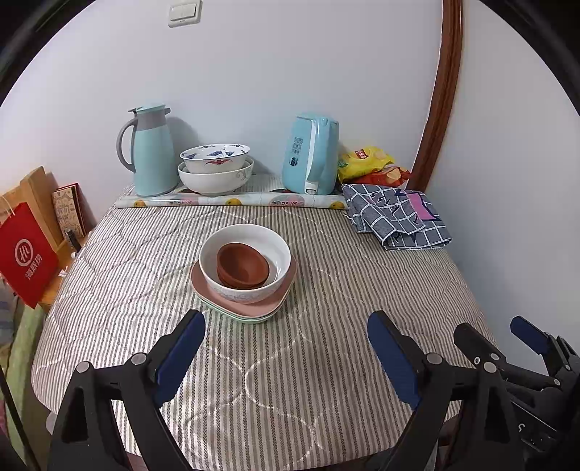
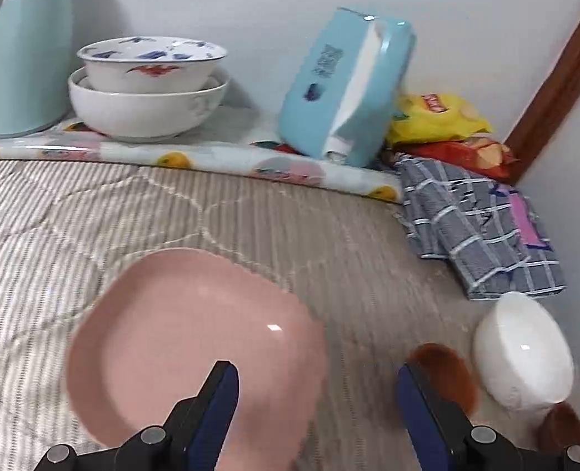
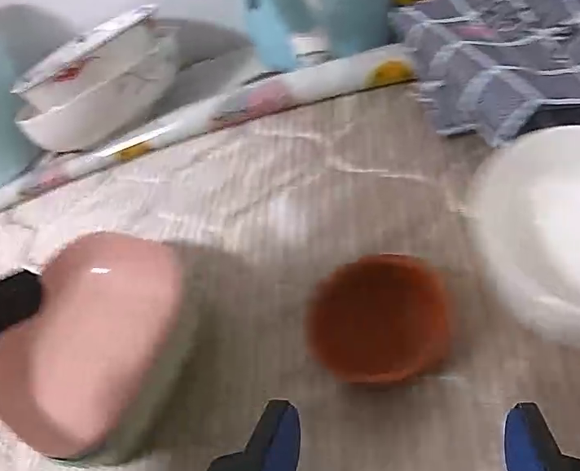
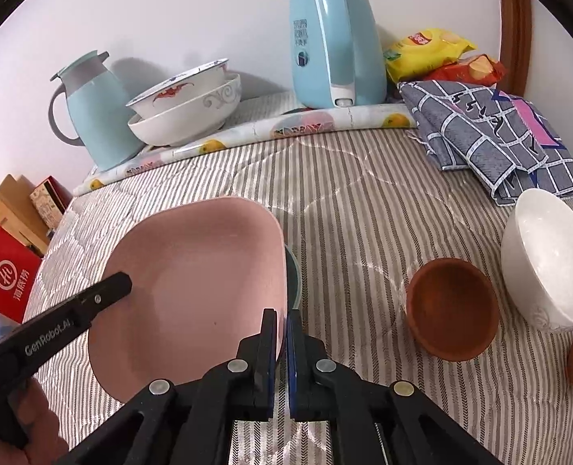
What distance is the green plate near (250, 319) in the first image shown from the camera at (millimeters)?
277 millimetres

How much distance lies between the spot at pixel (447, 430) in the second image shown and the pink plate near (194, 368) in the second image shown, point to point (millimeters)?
171 millimetres

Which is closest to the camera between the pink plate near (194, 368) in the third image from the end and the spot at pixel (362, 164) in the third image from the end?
The pink plate near (194, 368) in the third image from the end

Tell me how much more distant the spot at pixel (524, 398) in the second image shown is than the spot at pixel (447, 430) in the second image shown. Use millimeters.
144 millimetres

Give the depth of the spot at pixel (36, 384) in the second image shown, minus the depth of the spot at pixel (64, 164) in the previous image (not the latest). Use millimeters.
-323 millimetres

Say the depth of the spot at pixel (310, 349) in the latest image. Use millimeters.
88 millimetres

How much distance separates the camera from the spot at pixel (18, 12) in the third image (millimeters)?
553 millimetres

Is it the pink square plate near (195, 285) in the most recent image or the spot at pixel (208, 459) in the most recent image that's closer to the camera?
The spot at pixel (208, 459) in the most recent image

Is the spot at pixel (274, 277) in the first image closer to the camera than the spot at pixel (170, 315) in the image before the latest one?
No

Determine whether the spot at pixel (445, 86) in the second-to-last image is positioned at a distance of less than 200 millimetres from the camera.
No

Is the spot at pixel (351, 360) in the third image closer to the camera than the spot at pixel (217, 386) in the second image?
No

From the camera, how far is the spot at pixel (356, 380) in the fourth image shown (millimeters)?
68 millimetres

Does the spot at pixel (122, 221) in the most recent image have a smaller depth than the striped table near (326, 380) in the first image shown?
No

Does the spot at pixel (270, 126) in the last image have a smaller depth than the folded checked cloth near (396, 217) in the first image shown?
Yes

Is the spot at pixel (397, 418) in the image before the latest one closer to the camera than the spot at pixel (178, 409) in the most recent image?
No

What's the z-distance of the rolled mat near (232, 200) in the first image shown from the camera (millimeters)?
493 millimetres

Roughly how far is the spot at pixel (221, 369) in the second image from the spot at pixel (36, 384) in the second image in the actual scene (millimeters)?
171 millimetres

